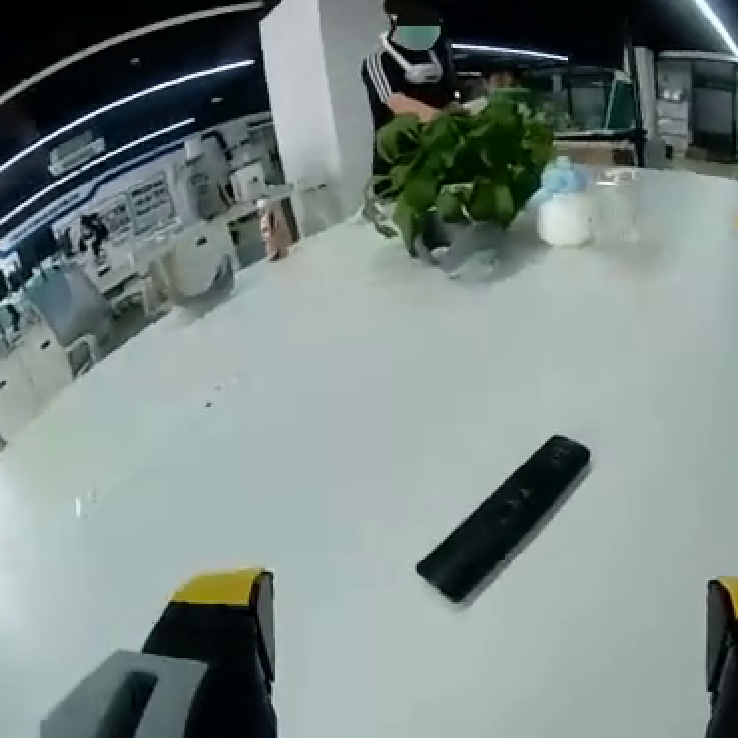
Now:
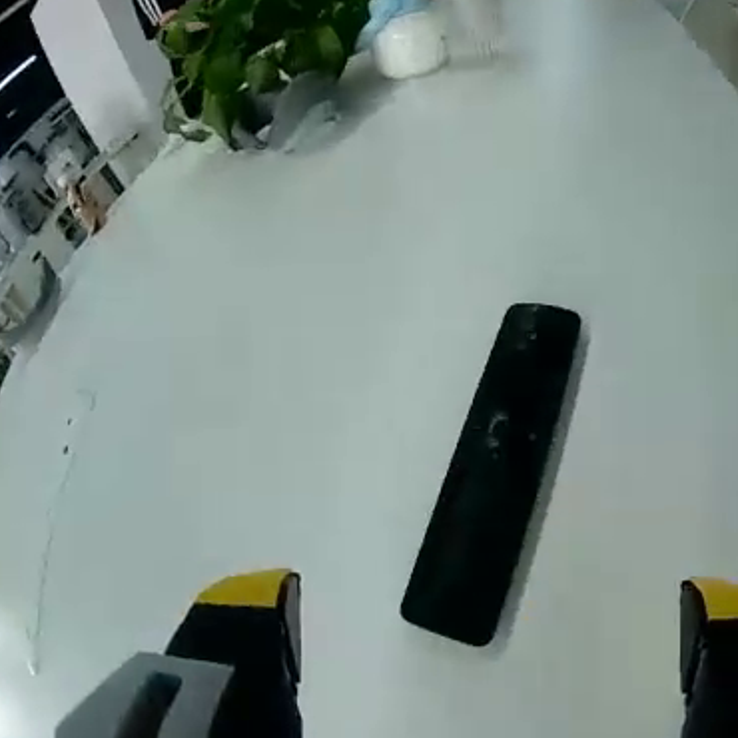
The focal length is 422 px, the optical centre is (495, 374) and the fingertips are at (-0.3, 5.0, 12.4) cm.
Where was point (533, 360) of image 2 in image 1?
[553, 466]
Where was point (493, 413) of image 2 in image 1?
[519, 488]
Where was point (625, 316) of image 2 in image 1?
[629, 457]
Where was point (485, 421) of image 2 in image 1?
[513, 489]
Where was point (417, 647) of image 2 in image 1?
[417, 593]
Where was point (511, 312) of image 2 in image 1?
[551, 439]
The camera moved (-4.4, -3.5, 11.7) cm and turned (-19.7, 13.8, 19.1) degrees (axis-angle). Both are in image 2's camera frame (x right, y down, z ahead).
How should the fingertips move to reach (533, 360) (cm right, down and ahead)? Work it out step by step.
Same point in image 1: (553, 466)
Lens distortion: small
Without the rotation = (553, 466) rotated by (19.7, -13.8, -19.1) degrees = (454, 314)
Disparity in x = 454 - 533 = -79 px
Pixels from centre = 454 - 495 = -41 px
Depth = (focal length * move right - pixels from centre * move ahead) / disparity = (422 * (-4.4) - (-41) * 11.7) / (-79) = (-1856.8 - (-479.7)) / (-79) = -1377.1 / (-79) = 17.4 cm
Right of the camera = (x - centre x) * depth / focal length = (533 - 495) * 17.4 / 422 = 1.6 cm
Down from the camera = (y - centre y) * depth / focal length = (360 - 374) * 17.4 / 422 = -0.6 cm
Offset = (right, down, depth) - fingertips = (1.6, -0.6, 17.4) - (-0.3, 5.0, 12.4) = (1.9, -5.6, 5.0) cm
Would the fingertips close on that exact spot? no
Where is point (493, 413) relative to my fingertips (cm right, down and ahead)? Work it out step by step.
Same point in image 1: (519, 488)
Lens distortion: small
Without the rotation = (519, 488) rotated by (19.7, -13.8, -19.1) degrees = (430, 346)
Disparity in y = 346 - 413 = -67 px
Pixels from centre = 346 - 374 = -28 px
Depth = (focal length * move down - pixels from centre * move ahead) / disparity = (422 * (-3.5) - (-28) * 11.7) / (-67) = (-1477 - (-327.6)) / (-67) = -1149.4 / (-67) = 17.2 cm
Right of the camera = (x - centre x) * depth / focal length = (493 - 495) * 17.2 / 422 = -0.1 cm
Down from the camera = (y - centre y) * depth / focal length = (413 - 374) * 17.2 / 422 = 1.6 cm
Offset = (right, down, depth) - fingertips = (-0.1, 1.6, 17.2) - (-0.3, 5.0, 12.4) = (0.2, -3.4, 4.8) cm
Would the fingertips close on that exact spot? no
